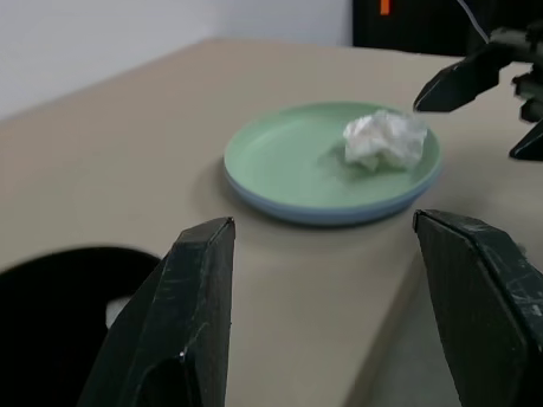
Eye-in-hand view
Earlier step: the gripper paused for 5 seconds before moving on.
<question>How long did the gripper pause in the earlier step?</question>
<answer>The gripper paused for 5 seconds.</answer>
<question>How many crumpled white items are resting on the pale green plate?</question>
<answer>There is one crumpled white item on the plate.</answer>
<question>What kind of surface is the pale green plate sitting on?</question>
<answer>It is sitting on a plain beige tabletop.</answer>
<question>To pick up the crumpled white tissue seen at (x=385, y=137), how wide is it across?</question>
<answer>approximately 46 mm</answer>
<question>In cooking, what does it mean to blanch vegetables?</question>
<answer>It means briefly boiling them and then cooling them quickly in ice water.</answer>
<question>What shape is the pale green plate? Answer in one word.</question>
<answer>Round</answer>
